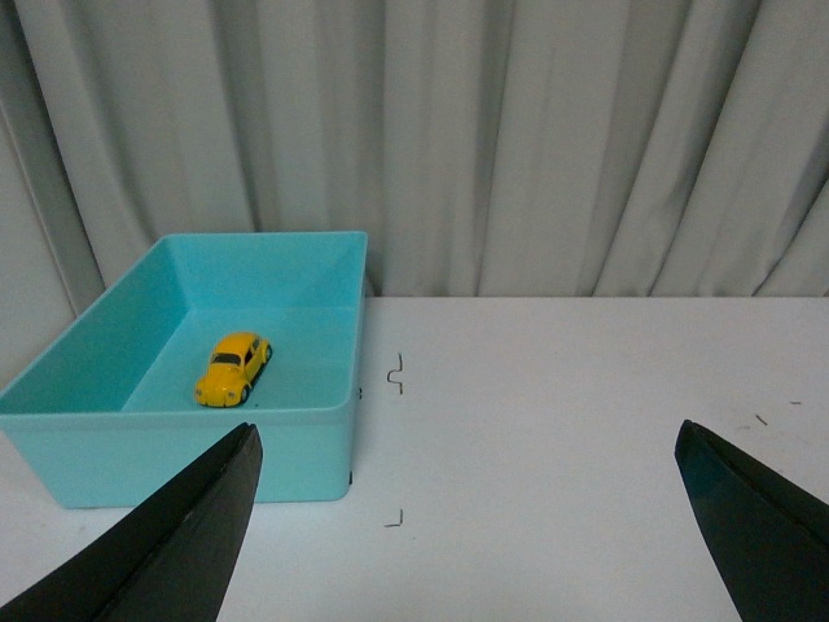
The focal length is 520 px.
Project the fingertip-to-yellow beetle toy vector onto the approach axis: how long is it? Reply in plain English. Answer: Roughly 31.0 centimeters.
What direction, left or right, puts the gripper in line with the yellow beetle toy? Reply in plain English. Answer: Left.
